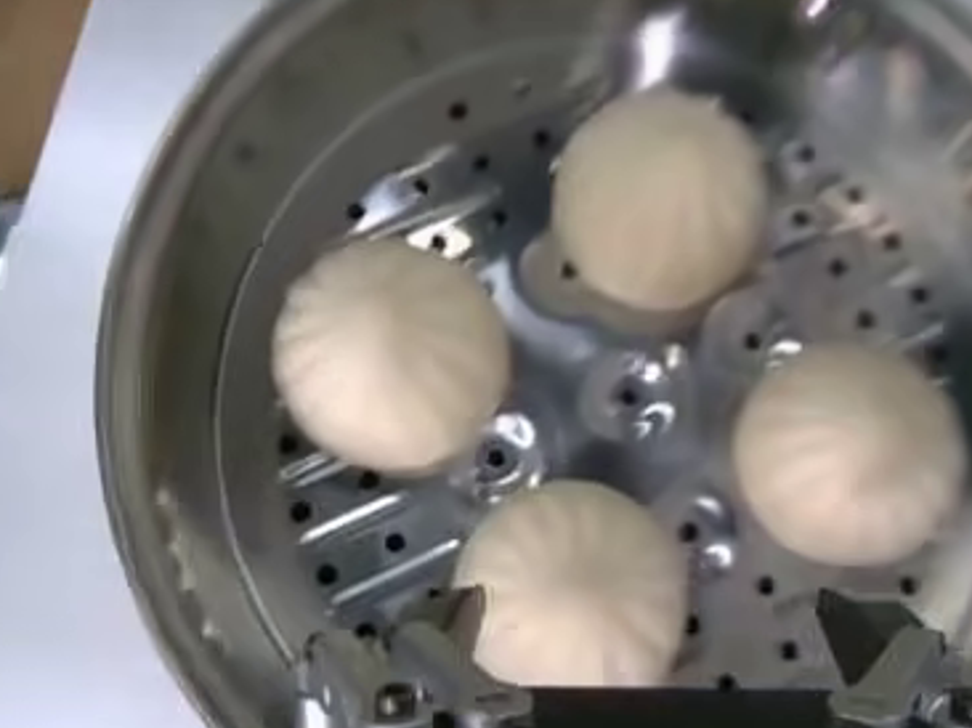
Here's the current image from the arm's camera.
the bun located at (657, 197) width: 7 centimetres
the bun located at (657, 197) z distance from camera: 28 centimetres
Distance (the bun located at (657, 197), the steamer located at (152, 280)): 15 centimetres
